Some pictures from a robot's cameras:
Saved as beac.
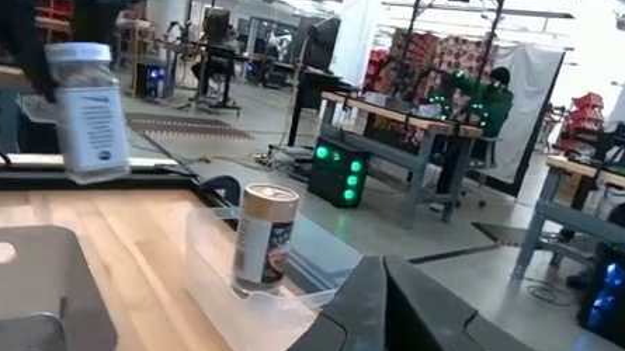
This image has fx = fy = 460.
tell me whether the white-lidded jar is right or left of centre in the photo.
Left
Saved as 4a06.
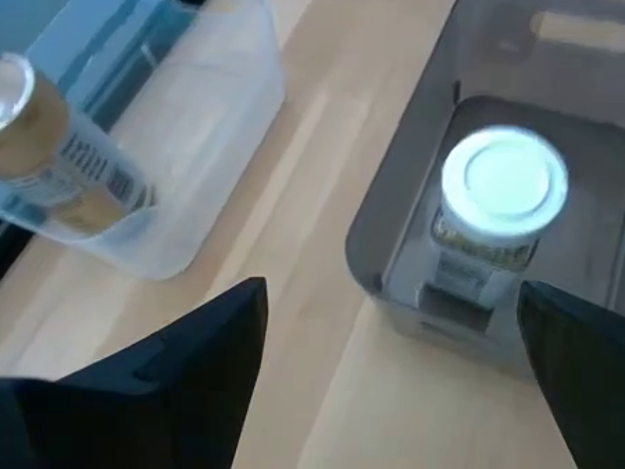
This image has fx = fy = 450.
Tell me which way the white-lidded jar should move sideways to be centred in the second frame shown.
Left
